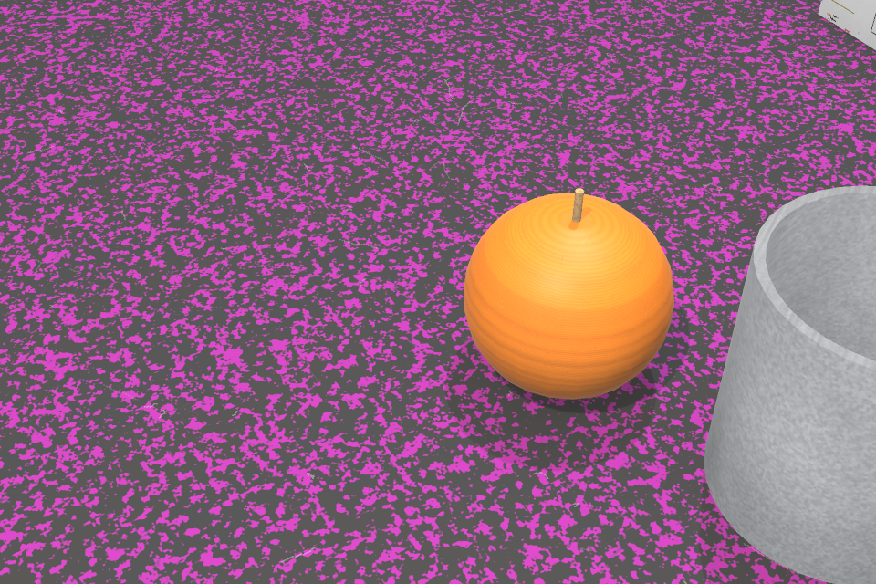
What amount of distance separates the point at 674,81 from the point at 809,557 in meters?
0.250

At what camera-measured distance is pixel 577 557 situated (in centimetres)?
32.1

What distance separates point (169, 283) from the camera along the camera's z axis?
0.404 meters

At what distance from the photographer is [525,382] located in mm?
345

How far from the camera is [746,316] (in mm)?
300

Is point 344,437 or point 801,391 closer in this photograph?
point 801,391

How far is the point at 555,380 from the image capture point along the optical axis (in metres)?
0.339

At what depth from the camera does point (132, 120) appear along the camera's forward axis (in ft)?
1.568

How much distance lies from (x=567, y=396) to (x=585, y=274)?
0.041m

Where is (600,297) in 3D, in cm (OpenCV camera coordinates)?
(4.5, 0.1, 32.7)

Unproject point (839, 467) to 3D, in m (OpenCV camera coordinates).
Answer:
(0.098, 0.043, 0.290)

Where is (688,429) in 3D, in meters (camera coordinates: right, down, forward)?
(0.075, 0.041, 0.357)

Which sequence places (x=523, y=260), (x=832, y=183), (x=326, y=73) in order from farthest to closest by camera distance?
(x=326, y=73)
(x=832, y=183)
(x=523, y=260)

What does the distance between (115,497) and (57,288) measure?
3.79 inches

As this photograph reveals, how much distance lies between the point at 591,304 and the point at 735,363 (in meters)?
0.042

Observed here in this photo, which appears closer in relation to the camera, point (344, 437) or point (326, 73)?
point (344, 437)

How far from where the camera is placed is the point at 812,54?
1.722ft

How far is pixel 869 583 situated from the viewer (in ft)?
1.030

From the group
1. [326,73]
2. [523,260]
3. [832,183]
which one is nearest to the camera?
[523,260]

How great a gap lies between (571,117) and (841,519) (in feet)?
0.753

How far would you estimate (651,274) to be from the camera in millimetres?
336

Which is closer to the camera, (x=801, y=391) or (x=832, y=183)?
(x=801, y=391)

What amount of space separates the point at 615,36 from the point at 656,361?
20.7 cm
